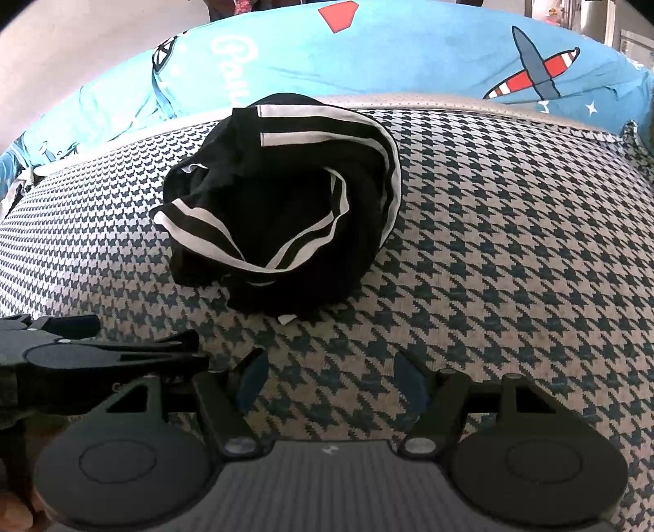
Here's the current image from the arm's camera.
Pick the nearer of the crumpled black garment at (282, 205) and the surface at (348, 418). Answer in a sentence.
Comparing the crumpled black garment at (282, 205) with the surface at (348, 418), the nearer to the camera is the surface at (348, 418).
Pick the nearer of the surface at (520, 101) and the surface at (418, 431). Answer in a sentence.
Comparing the surface at (520, 101) with the surface at (418, 431), the nearer to the camera is the surface at (418, 431).
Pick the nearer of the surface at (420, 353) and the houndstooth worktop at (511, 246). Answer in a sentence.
Comparing the surface at (420, 353) with the houndstooth worktop at (511, 246), the nearer to the camera is the surface at (420, 353).
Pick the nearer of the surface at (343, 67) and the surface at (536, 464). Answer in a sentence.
Comparing the surface at (343, 67) with the surface at (536, 464), the nearer to the camera is the surface at (536, 464).
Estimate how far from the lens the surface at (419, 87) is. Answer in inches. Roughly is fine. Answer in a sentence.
Relative to the camera, the surface at (419, 87) sits at a depth of 14 inches.
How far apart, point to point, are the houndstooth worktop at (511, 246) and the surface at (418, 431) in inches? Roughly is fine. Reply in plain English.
Straight-line distance, the houndstooth worktop at (511, 246) to the surface at (418, 431): 8 inches.
